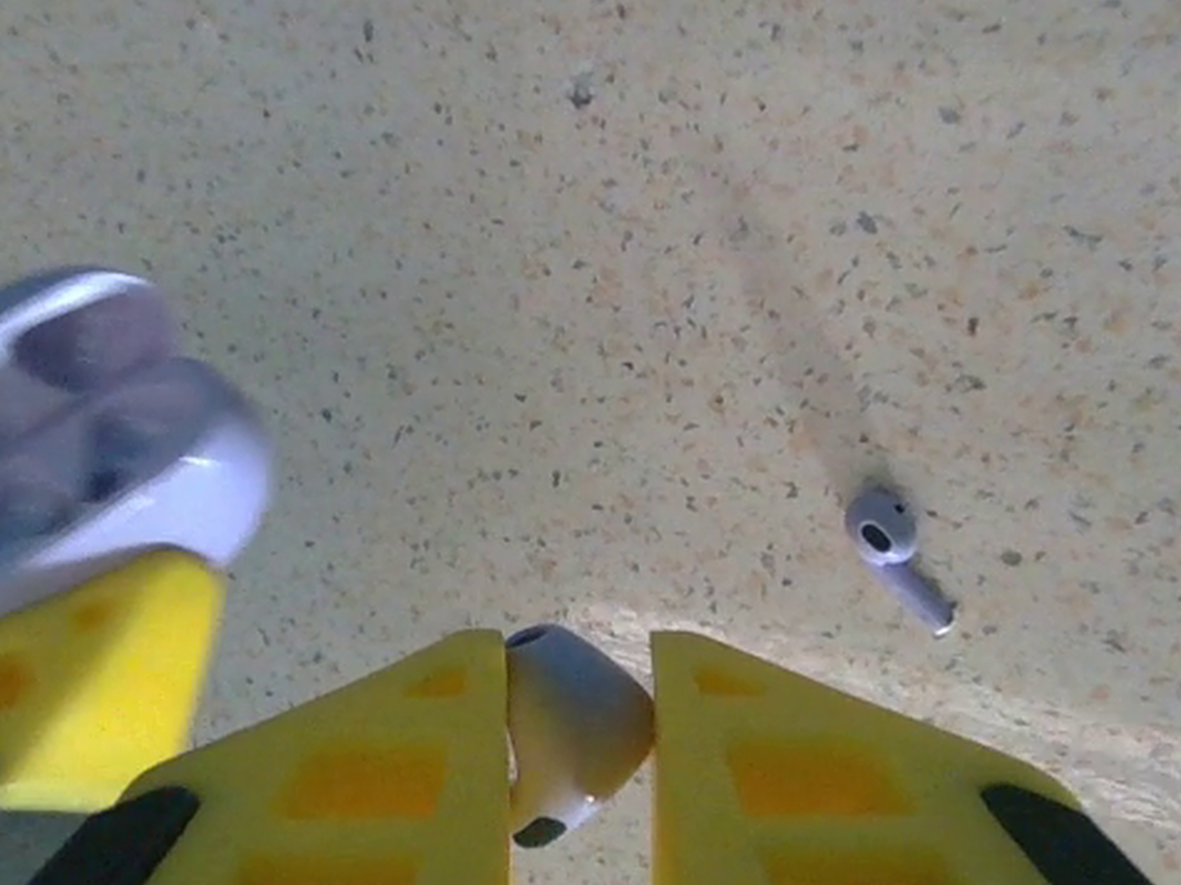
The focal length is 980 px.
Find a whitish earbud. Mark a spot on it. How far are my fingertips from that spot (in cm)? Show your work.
Where the fingertips would meet: pixel (582, 684), depth ~ 9.3 cm
Whitish earbud: pixel (578, 712), depth ~ 8.4 cm
Forward = object depth - fingertip depth = 8.4 - 9.3 = -0.9 cm
Right of the fingertips ~ -0.1 cm
Down from the fingertips ~ -0.1 cm
Total distance = sqrt(forward**2 + right**2 + down**2) = sqrt((-0.9)**2 + (-0.1)**2 + (-0.1)**2) = 0.9 cm
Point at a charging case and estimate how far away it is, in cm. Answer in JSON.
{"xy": [75, 448], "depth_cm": 13.9}
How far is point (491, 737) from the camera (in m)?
0.070
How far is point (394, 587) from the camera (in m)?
0.271
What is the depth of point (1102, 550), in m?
0.190
